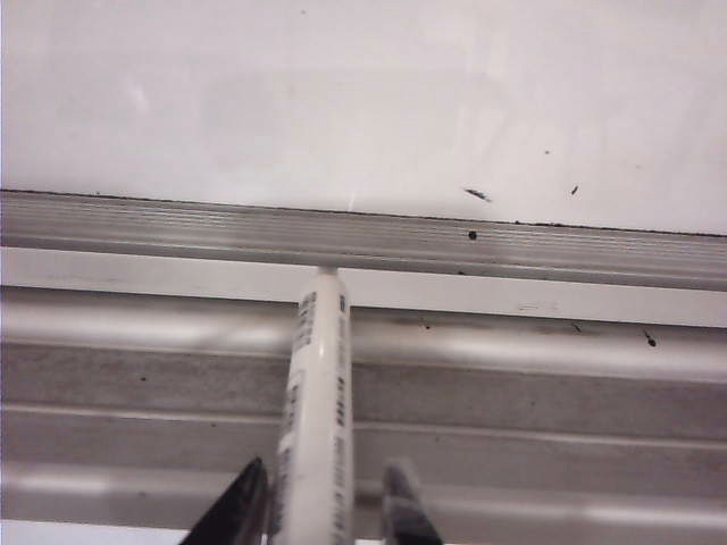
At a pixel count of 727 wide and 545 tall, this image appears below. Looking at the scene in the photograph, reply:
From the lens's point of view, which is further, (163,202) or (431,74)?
(163,202)

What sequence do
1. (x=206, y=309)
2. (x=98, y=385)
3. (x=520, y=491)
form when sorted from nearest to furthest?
1. (x=520, y=491)
2. (x=98, y=385)
3. (x=206, y=309)

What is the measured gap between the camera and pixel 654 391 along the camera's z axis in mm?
148

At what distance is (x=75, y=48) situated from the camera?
0.125 m

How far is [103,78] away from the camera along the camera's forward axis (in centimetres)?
12.9

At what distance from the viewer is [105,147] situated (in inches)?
5.50

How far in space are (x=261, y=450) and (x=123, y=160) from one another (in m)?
0.086

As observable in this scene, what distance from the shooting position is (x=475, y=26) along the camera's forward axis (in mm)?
120

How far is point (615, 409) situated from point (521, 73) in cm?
9.2

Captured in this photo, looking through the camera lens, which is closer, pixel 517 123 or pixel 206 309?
pixel 517 123

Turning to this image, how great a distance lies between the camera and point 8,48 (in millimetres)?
125

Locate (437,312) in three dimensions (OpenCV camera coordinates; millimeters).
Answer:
(21, 13, 163)

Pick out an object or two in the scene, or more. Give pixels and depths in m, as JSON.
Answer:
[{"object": "slim white marker", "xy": [316, 421], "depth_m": 0.106}, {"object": "glossy white whiteboard", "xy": [364, 92], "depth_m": 0.129}]

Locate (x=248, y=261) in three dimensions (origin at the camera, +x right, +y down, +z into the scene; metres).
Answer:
(-0.037, -0.003, 0.155)

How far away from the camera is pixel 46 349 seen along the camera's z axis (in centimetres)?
15.0

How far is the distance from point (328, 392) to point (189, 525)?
0.042 meters

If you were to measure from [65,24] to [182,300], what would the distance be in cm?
8.0

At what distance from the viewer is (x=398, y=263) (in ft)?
0.505
